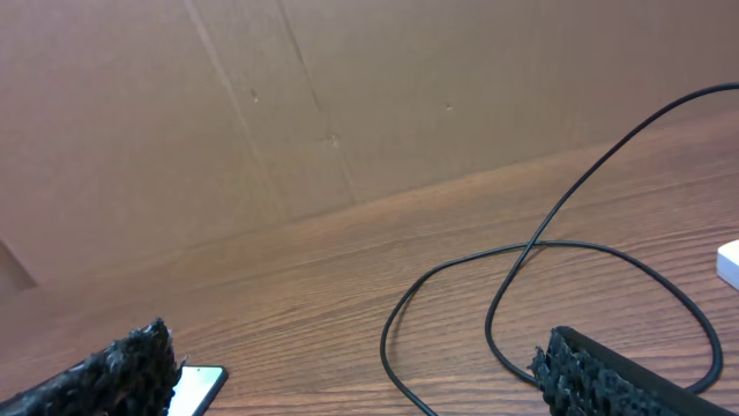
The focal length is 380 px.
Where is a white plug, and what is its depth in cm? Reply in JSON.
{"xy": [728, 261], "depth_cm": 27.5}
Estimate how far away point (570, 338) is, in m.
0.086
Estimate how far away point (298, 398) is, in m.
0.327
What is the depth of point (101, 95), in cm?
64.8
